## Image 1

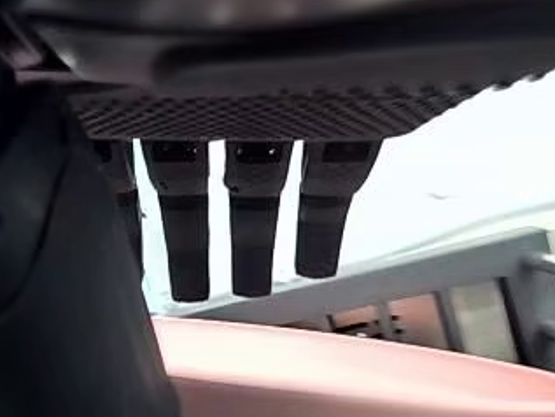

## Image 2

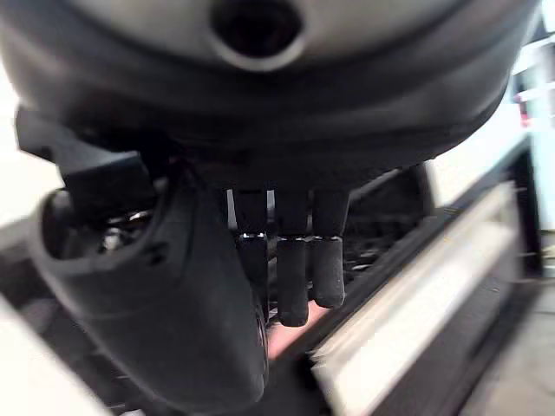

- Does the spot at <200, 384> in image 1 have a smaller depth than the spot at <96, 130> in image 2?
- No.
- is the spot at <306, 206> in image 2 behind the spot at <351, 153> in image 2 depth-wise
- Yes.
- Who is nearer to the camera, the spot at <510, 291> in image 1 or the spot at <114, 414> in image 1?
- The spot at <114, 414> in image 1.
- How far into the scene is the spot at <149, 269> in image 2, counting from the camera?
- 4.8 cm.
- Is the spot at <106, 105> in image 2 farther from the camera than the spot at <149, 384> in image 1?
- No.
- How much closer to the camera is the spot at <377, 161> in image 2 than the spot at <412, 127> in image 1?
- 2.7 cm.
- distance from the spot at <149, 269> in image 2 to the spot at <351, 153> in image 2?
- 4.9 cm.
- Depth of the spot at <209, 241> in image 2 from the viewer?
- 6.1 cm.
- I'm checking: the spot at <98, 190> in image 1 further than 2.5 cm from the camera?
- Yes.
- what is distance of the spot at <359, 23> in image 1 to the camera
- 5.4 cm.
